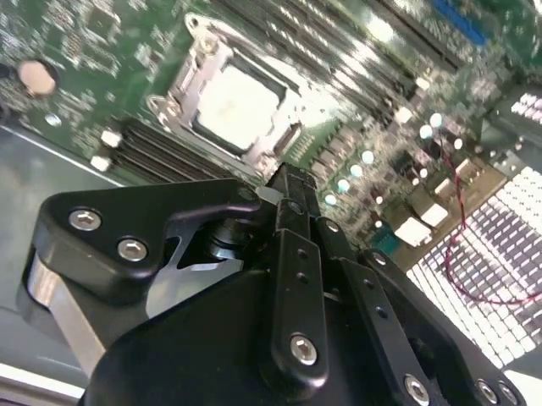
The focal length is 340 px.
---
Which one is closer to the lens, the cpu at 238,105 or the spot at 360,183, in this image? the cpu at 238,105
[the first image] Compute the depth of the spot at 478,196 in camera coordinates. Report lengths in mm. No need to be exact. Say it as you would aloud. two hundred twenty-five millimetres
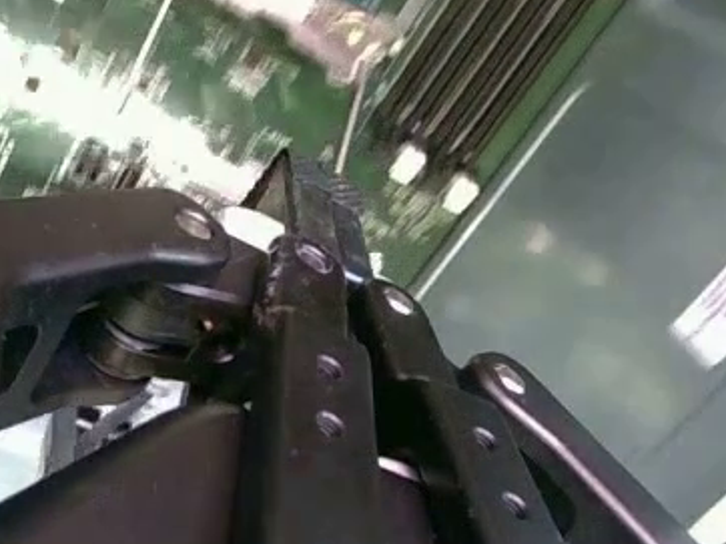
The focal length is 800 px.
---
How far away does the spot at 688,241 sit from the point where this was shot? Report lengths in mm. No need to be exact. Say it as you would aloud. one hundred ninety-three millimetres
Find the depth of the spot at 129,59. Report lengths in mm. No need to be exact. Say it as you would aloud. two hundred thirty-five millimetres
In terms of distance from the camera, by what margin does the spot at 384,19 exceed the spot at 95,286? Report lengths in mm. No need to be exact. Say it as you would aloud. one hundred forty-two millimetres
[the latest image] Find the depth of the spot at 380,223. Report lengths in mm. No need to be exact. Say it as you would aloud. two hundred seventy-eight millimetres
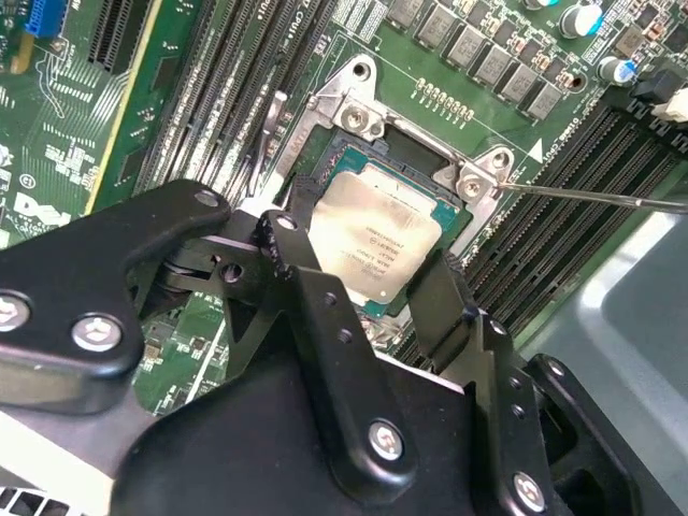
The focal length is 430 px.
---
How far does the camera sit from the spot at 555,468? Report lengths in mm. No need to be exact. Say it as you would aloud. ninety-six millimetres
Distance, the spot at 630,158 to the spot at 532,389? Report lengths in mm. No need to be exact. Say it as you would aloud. one hundred millimetres
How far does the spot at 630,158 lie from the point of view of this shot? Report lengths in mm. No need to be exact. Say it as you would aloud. one hundred forty-seven millimetres
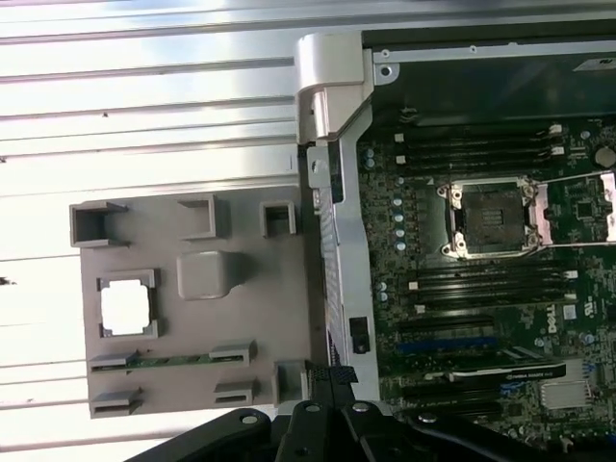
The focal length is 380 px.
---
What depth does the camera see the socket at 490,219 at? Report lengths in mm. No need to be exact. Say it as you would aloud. three hundred sixty millimetres
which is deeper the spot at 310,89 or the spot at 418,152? the spot at 418,152
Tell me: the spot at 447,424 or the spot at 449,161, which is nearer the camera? the spot at 447,424
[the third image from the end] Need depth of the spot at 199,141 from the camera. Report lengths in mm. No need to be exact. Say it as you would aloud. two hundred fifty-two millimetres
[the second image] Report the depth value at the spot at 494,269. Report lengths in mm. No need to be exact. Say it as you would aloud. two hundred fifty-five millimetres
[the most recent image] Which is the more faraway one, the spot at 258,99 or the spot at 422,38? the spot at 258,99
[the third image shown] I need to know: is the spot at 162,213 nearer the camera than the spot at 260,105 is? yes
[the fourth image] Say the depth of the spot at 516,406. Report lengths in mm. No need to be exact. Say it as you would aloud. three hundred fifty-five millimetres
